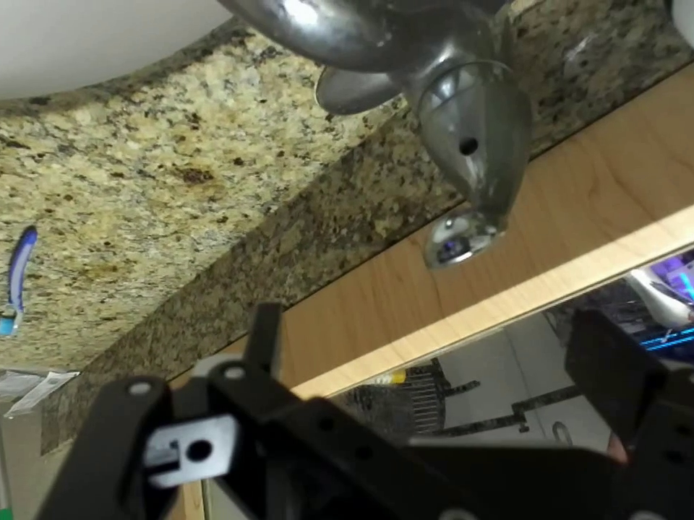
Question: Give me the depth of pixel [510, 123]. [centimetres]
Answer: 21.8 cm

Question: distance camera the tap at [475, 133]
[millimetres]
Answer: 215 mm

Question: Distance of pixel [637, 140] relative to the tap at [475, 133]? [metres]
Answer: 0.092 m

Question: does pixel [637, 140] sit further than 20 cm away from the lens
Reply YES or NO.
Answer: YES

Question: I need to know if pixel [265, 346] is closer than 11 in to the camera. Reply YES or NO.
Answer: YES

